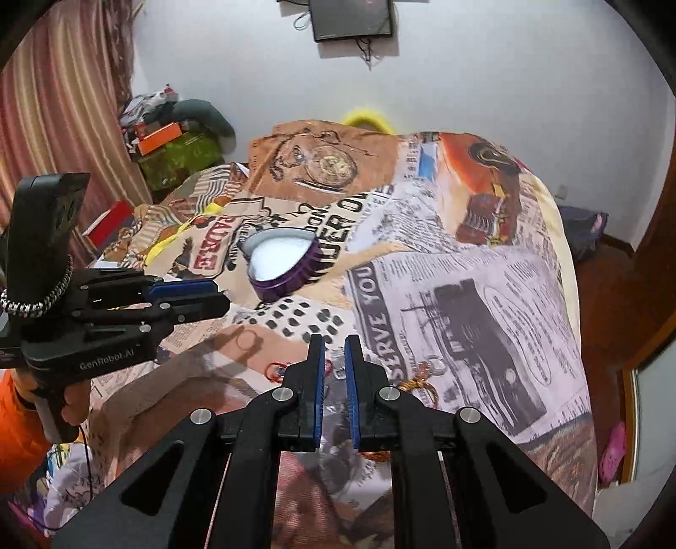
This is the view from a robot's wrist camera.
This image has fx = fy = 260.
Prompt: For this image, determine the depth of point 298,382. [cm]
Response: 8.6 cm.

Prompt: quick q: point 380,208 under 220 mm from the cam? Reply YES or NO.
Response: NO.

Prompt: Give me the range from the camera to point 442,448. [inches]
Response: 2.4 in.

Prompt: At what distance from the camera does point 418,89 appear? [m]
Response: 1.006 m.

